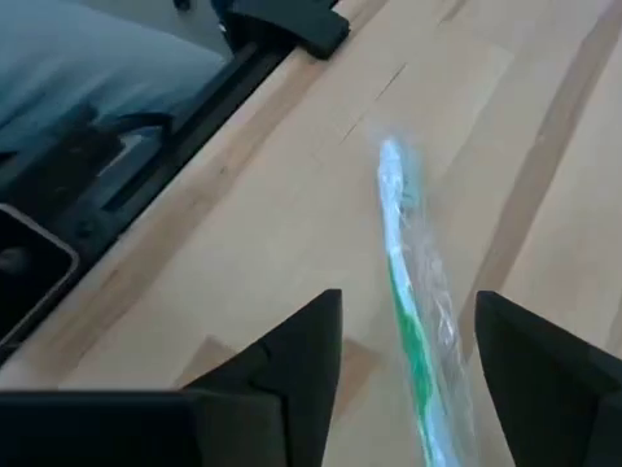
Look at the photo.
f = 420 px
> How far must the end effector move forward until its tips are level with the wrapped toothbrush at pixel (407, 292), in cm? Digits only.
4.6
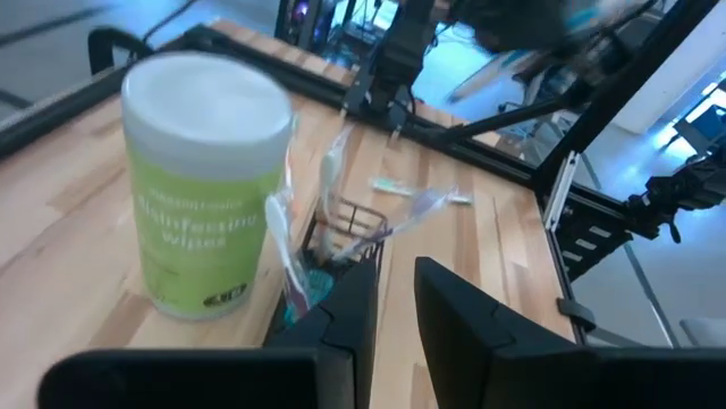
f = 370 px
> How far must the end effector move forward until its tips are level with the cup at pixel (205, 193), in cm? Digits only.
12.6
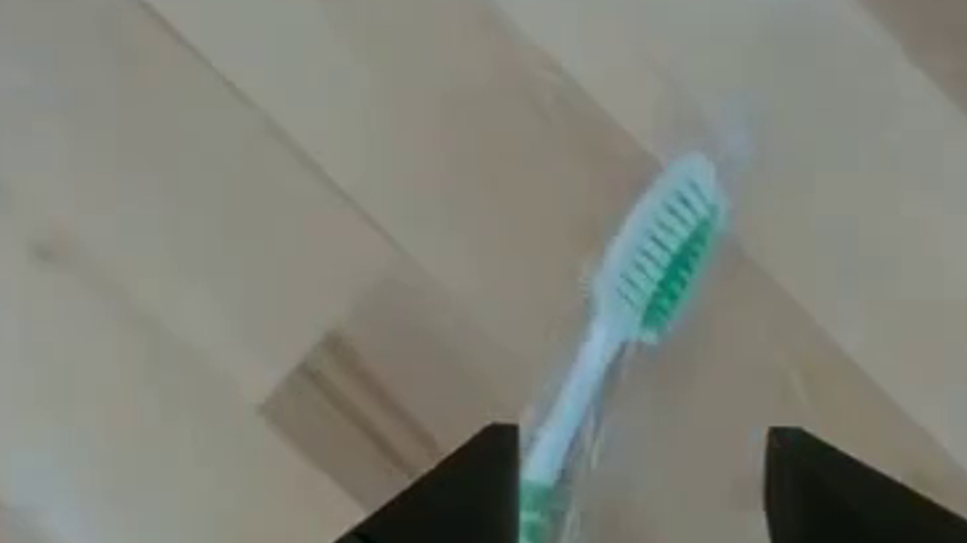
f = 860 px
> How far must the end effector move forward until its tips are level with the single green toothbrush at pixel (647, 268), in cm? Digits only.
5.1
